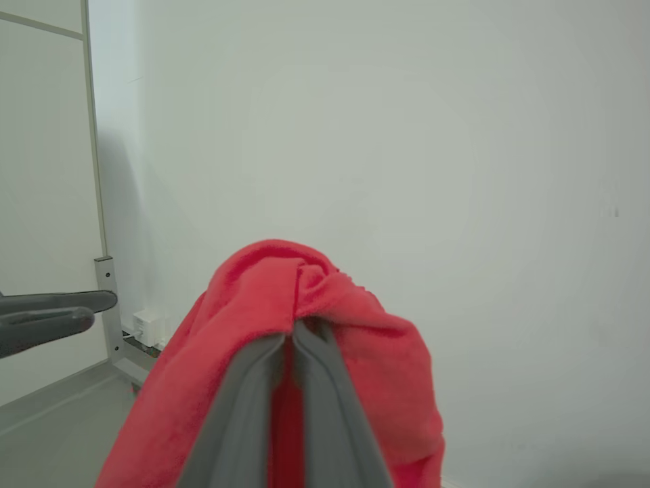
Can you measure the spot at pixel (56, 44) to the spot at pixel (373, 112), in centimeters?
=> 65.8 cm
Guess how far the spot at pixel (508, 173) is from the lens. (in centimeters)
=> 48.6 cm
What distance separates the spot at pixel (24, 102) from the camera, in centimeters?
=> 57.1 cm
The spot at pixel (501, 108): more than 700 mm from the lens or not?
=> No
